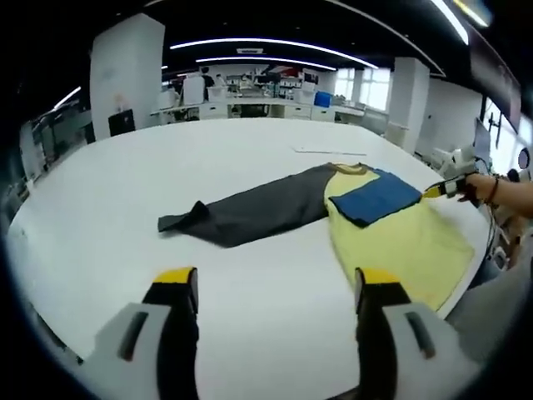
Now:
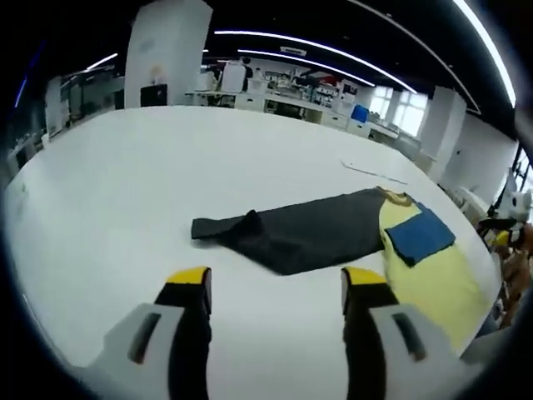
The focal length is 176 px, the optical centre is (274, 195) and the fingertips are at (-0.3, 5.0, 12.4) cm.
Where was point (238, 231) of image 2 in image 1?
[190, 220]
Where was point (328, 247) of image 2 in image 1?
[270, 221]
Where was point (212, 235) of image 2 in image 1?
[169, 226]
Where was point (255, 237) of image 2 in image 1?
[205, 222]
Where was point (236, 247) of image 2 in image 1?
[191, 232]
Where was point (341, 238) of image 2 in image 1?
[283, 212]
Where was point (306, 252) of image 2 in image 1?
[249, 227]
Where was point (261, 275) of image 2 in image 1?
[211, 250]
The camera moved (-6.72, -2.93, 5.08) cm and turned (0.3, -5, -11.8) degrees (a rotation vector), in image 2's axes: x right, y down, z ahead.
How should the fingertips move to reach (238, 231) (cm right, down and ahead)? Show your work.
Same point in image 1: (190, 220)
Lens distortion: too large to triangulate
Depth by eye ~ 20.7 cm
Right of the camera ~ -4.4 cm
Down from the camera ~ 4.3 cm
Offset = (right, down, depth) - fingertips = (-4.4, 4.3, 20.7) - (-0.3, 5.0, 12.4) = (-4.1, -0.7, 8.3) cm
Between the fingers? no
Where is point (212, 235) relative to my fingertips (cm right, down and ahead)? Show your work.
Same point in image 1: (169, 226)
Lens distortion: noticeable, but triangulation still works here
Without the rotation = (169, 226) rotated by (-0.3, 5, 11.8) degrees = (185, 206)
Shift in y = 206 - 235 = -29 px
Pixels from centre = 206 - 195 = 11 px
Depth = (focal length * move down - pixels from centre * move ahead) / shift = (176 * (-2.93) - 11 * 5.08) / (-29) = (-515.68 - 55.88) / (-29) = -571.56 / (-29) = 19.7 cm
Right of the camera ~ -7.5 cm
Down from the camera ~ 4.7 cm
Offset = (right, down, depth) - fingertips = (-7.5, 4.7, 19.7) - (-0.3, 5.0, 12.4) = (-7.2, -0.3, 7.3) cm
Between the fingers? no
